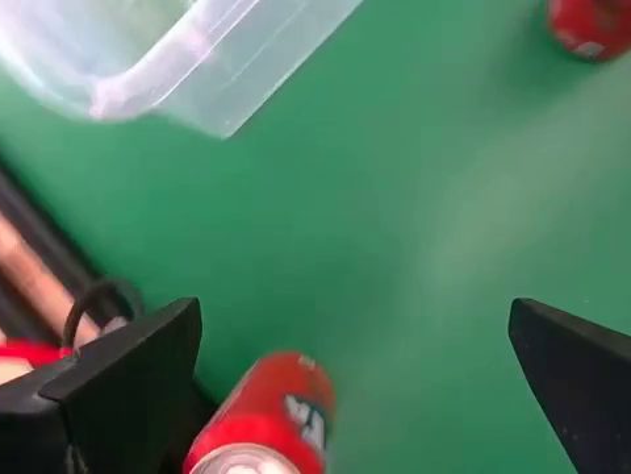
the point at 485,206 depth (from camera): 11 inches
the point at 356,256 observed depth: 11 inches
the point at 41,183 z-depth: 12 inches
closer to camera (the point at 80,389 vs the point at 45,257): the point at 80,389
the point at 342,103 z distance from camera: 11 inches
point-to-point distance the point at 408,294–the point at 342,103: 5 inches
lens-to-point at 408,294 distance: 11 inches
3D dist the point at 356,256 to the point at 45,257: 8 inches
